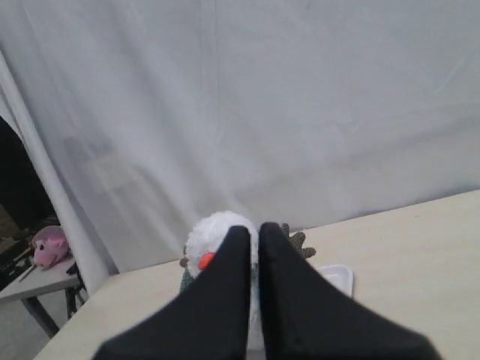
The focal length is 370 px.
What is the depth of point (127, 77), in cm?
72.8
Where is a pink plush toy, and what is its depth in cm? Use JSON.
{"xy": [50, 244], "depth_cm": 133.3}
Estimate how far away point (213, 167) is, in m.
0.78
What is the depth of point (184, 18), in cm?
64.8
